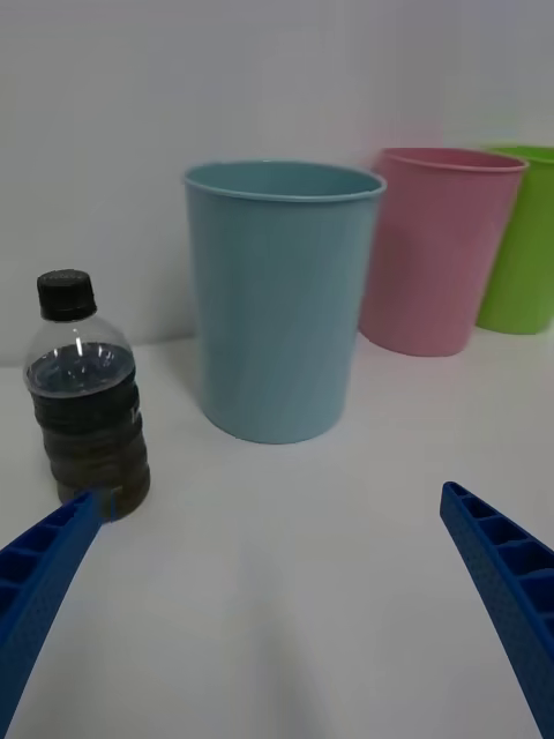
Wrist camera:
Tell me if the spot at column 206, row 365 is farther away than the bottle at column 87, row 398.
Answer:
Yes.
